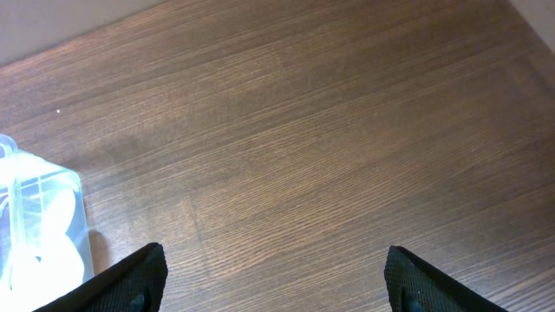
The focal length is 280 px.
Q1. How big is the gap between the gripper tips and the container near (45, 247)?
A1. Something like 34.3 cm.

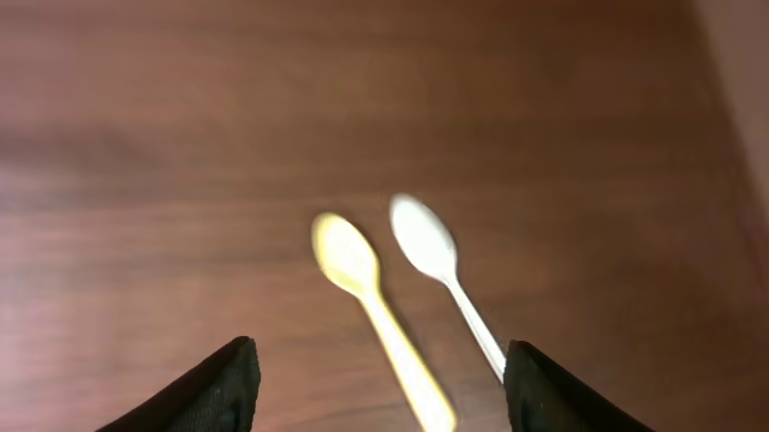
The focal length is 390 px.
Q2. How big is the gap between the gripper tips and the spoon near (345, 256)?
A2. Something like 16.5 cm.

